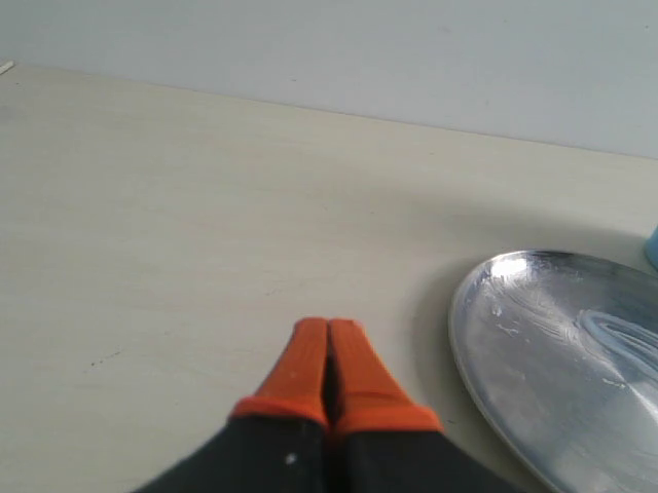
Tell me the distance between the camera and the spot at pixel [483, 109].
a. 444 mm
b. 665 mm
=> b
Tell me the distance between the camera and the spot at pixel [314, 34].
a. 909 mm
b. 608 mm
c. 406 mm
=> b
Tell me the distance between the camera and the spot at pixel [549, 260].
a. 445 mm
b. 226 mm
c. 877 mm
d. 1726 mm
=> a
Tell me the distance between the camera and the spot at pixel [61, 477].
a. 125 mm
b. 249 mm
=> b
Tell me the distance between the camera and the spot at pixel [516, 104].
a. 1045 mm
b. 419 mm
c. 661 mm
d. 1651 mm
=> c
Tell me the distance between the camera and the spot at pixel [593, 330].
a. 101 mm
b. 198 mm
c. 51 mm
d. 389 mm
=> d
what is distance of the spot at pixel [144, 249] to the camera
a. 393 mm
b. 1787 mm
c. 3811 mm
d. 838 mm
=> a
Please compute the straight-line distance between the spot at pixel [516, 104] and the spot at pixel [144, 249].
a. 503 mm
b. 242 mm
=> a
